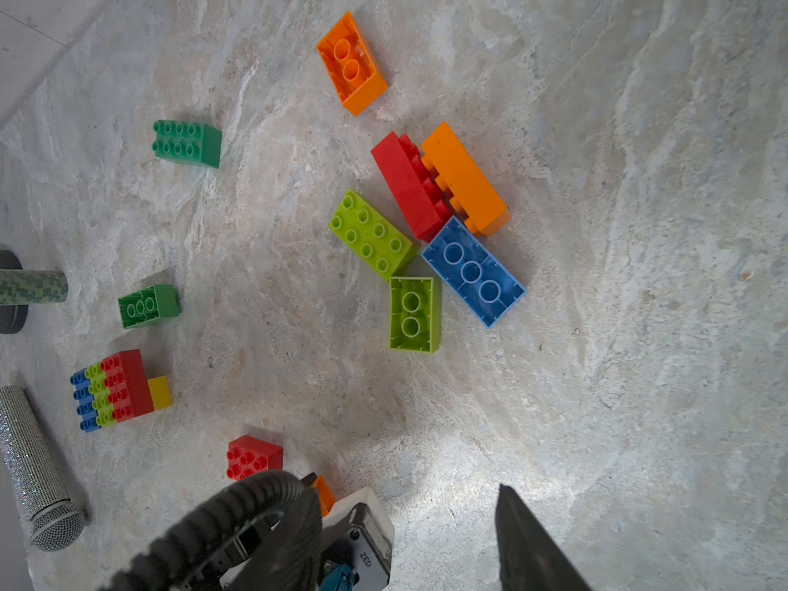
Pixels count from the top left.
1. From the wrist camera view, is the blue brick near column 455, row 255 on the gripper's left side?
No
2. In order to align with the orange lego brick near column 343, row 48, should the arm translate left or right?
Left
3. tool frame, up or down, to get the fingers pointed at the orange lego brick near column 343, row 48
Up
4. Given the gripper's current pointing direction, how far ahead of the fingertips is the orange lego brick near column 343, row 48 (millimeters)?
About 231 mm
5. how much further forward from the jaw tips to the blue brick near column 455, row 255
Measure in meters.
About 0.150 m
